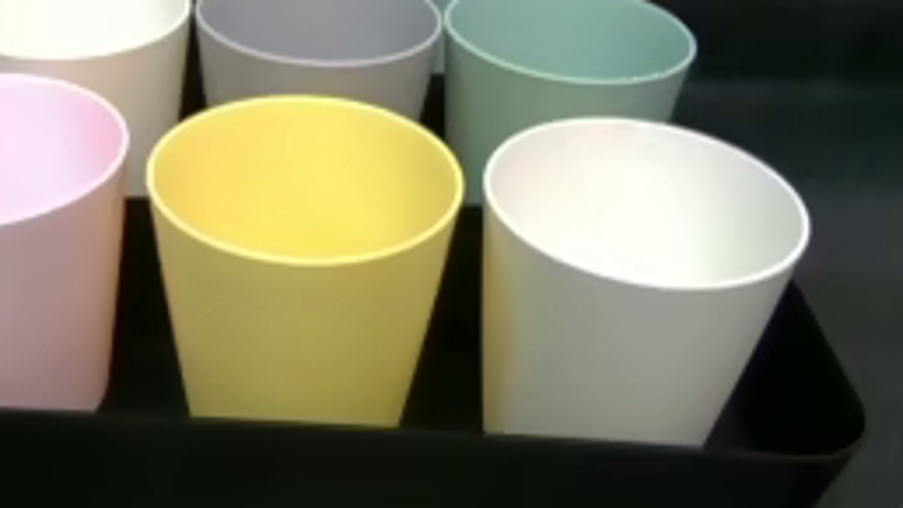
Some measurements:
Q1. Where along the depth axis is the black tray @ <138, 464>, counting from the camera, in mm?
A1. 275 mm

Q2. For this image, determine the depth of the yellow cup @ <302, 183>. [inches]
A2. 12.0 in

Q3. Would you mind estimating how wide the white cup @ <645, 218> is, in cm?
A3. 6.5 cm

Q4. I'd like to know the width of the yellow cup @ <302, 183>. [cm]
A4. 6.5 cm

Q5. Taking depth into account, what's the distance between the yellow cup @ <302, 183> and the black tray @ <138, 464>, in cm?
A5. 8.5 cm

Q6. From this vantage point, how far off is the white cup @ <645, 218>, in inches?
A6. 11.7 in

